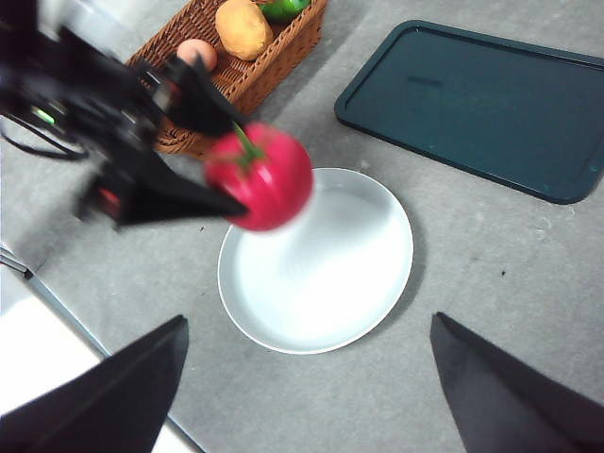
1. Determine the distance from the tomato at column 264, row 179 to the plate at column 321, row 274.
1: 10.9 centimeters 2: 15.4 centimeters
2
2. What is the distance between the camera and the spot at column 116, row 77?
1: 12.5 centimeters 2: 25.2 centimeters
2
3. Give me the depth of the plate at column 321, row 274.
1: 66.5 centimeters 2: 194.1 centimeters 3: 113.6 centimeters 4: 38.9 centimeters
4
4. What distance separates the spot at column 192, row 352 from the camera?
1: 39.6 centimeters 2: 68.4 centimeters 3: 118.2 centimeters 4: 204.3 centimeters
1
